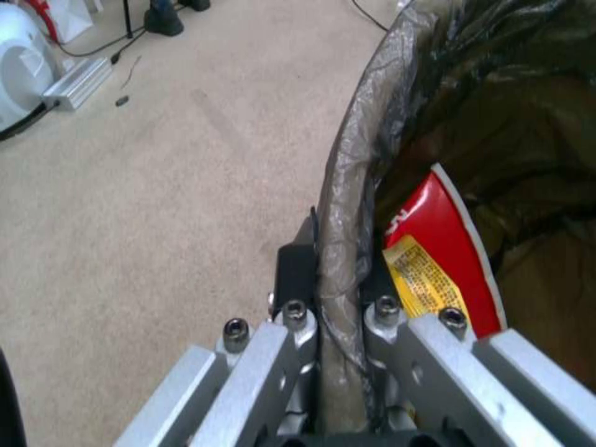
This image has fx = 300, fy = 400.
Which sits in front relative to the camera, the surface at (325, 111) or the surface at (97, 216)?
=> the surface at (97, 216)
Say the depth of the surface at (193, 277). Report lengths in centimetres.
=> 65.1 cm
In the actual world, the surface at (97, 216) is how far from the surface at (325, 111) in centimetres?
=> 67.2 cm
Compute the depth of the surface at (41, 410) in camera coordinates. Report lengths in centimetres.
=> 52.8 cm
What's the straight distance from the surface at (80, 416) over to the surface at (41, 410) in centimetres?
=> 7.6 cm
